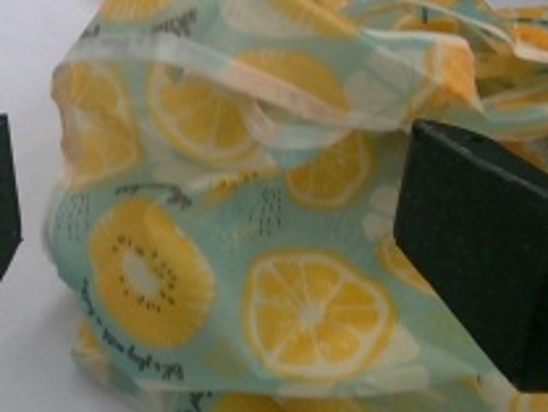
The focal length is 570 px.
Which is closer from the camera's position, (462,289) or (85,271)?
(462,289)

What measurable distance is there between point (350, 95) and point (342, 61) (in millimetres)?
10

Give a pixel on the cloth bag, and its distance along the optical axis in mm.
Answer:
(347,208), 192 mm

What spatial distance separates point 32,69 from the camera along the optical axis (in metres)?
0.301

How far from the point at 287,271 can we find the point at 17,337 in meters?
0.121

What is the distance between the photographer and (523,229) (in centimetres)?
8.5

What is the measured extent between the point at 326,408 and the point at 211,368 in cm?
6.1

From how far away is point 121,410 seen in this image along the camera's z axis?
0.222 m

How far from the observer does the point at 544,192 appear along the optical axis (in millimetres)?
84

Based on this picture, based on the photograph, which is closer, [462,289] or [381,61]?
[462,289]

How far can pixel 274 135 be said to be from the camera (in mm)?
174

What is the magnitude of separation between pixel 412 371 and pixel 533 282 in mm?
99

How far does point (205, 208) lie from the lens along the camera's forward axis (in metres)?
0.179

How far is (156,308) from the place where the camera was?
174 mm

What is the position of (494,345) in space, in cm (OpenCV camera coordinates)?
(3.1, 2.0, 9.1)

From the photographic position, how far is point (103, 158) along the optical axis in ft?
0.594

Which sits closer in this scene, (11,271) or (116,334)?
(116,334)

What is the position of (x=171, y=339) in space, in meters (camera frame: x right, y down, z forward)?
(-0.032, 0.041, 0.174)
